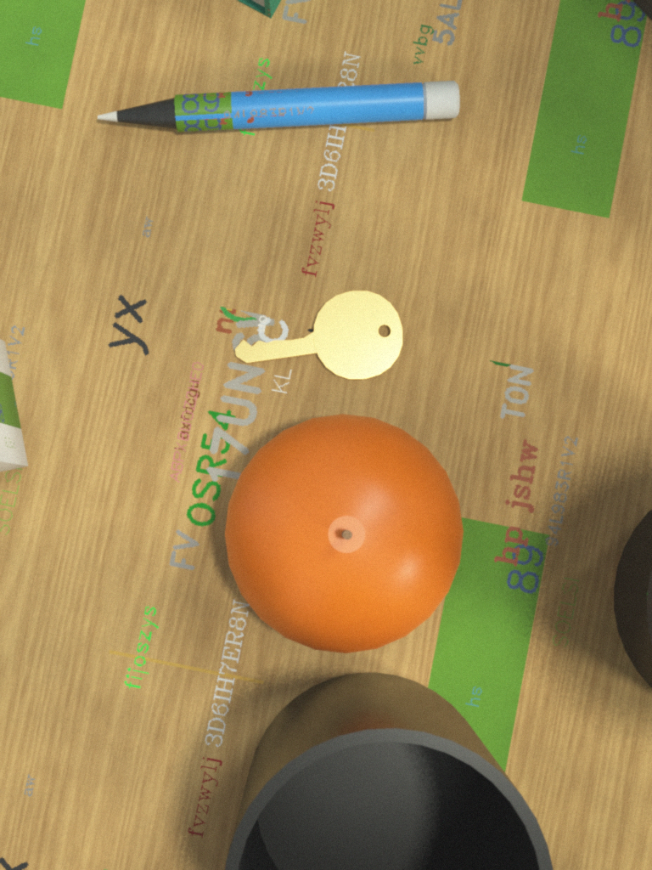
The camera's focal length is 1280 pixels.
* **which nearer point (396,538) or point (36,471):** Point (396,538).
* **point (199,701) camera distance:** 0.393 m.
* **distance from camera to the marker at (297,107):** 0.393 m.
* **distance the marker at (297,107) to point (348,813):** 0.216 m.
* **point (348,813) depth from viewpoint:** 0.387 m.
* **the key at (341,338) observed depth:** 0.397 m.
